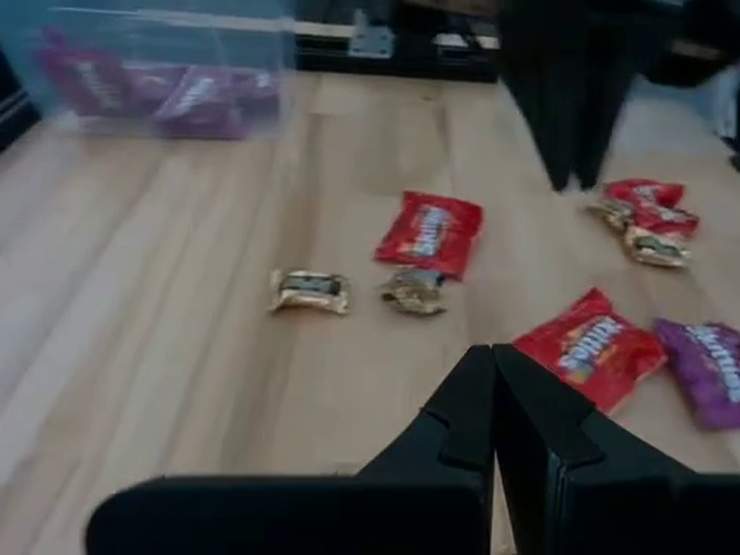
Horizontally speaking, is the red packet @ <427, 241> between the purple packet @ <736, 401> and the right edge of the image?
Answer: no
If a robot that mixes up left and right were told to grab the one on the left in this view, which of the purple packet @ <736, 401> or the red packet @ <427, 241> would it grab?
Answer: the purple packet
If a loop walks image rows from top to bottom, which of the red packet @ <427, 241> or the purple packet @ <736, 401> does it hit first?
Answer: the red packet
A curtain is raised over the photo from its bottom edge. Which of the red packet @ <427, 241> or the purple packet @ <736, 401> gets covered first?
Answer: the purple packet
